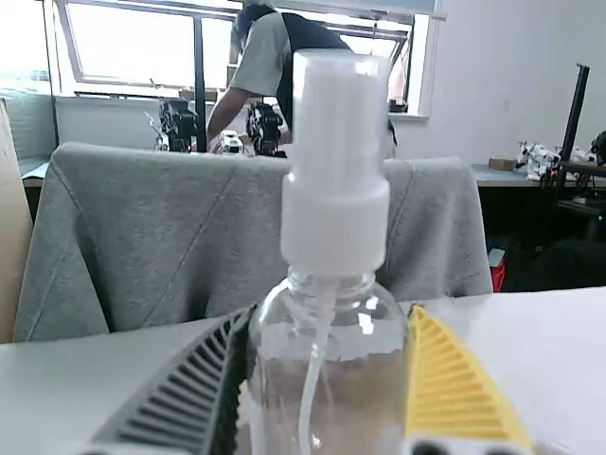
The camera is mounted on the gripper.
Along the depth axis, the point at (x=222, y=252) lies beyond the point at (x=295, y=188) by 417 mm.
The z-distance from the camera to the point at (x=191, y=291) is 519 mm.
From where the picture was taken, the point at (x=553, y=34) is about 3058 mm away.
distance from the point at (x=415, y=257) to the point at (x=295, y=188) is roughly 502 mm
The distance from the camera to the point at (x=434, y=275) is 573 mm.
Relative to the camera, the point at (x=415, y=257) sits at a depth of 571 mm.
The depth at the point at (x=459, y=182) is 559 mm.
